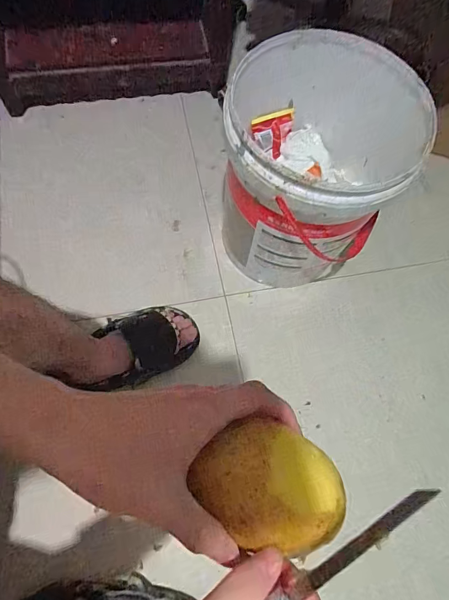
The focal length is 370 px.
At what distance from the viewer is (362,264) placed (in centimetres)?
85.7

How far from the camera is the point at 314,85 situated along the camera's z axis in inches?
26.25

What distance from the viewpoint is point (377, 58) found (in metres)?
0.619

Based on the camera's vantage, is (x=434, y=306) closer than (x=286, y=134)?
No

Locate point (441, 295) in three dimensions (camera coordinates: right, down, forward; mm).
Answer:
(503, -11, 870)

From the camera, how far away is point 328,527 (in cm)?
20.3

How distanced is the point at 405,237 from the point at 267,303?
375mm

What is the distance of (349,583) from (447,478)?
28.1cm

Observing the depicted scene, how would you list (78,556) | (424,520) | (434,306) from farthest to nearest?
(434,306) > (424,520) > (78,556)

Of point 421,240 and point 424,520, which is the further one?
point 421,240

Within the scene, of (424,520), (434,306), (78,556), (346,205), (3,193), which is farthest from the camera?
(3,193)

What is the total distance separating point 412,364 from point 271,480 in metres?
0.709

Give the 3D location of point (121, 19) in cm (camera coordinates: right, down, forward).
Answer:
(-20.7, -56.2, 75.2)

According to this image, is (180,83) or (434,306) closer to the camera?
(434,306)

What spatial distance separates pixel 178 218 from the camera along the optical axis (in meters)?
0.875

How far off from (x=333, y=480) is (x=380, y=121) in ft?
2.340

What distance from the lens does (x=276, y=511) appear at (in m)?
0.204

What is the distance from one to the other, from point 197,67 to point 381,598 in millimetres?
1217

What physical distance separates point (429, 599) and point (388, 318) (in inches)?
20.77

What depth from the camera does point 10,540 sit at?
0.630 metres

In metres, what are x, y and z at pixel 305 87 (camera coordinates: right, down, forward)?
(0.145, -0.379, 0.669)

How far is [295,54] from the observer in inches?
23.91

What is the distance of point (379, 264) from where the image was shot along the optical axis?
870 mm
